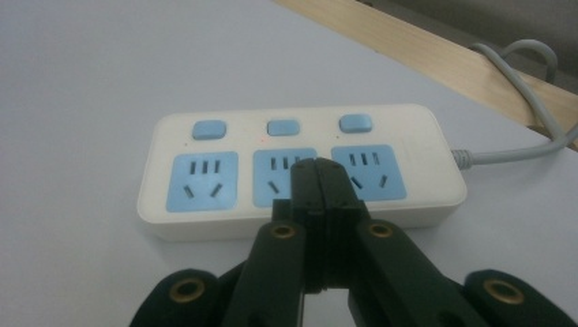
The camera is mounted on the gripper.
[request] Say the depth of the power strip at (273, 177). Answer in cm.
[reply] 15.2 cm.
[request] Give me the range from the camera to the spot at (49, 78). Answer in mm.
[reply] I'd estimate 236 mm.
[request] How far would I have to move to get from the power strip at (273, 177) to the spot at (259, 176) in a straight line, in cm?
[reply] It's about 0.7 cm.
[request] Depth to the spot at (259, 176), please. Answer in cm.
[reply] Roughly 15.2 cm from the viewpoint.
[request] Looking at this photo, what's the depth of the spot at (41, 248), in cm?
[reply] Maybe 16.0 cm.
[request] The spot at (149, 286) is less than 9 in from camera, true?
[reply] Yes
